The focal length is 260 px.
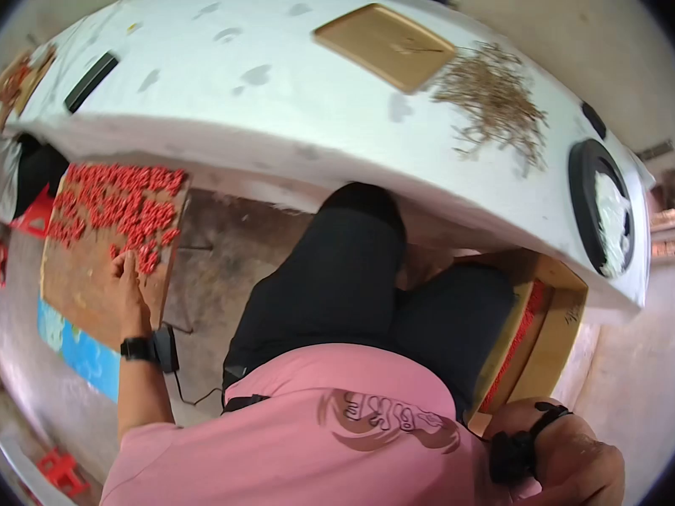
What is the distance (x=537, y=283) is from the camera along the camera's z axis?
0.61 meters

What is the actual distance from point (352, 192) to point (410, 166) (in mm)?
186

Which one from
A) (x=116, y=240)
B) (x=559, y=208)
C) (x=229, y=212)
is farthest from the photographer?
(x=229, y=212)

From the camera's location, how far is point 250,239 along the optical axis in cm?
94.6

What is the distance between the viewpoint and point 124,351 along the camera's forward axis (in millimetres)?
258

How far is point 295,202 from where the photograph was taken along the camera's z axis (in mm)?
675

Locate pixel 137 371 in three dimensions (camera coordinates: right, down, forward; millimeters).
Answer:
(-278, 167, 253)

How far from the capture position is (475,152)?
299 millimetres

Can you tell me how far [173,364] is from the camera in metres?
0.31

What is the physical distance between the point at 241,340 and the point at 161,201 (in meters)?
0.34

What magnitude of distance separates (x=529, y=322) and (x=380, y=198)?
624 mm

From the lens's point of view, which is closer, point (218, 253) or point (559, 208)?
point (559, 208)

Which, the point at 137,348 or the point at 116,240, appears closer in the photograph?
the point at 137,348

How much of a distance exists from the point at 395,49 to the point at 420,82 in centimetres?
8.0

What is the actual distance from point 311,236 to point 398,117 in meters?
0.24

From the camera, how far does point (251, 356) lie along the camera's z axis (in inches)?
13.18

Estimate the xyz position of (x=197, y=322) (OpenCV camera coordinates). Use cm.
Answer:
(-56.4, 28.2, 91.6)

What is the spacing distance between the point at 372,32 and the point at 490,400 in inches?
37.81

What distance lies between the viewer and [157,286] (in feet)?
1.46

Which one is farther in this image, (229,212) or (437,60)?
(229,212)

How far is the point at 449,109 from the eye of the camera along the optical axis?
0.31 m

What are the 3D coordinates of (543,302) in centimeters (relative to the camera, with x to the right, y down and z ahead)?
(61.8, 15.0, 58.3)

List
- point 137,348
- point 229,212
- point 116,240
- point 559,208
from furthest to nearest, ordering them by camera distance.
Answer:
point 229,212 > point 116,240 > point 559,208 > point 137,348
